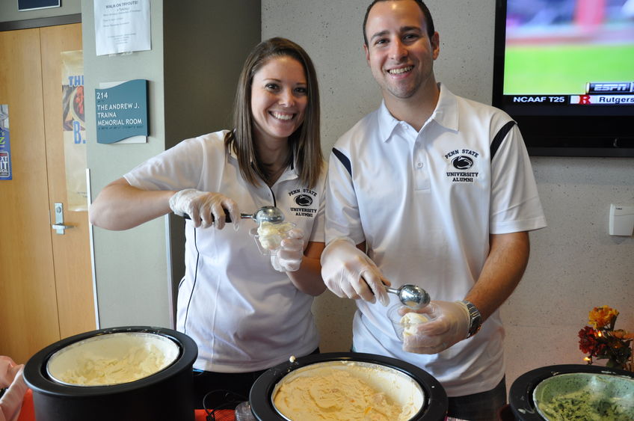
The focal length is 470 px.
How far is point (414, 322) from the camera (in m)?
1.072
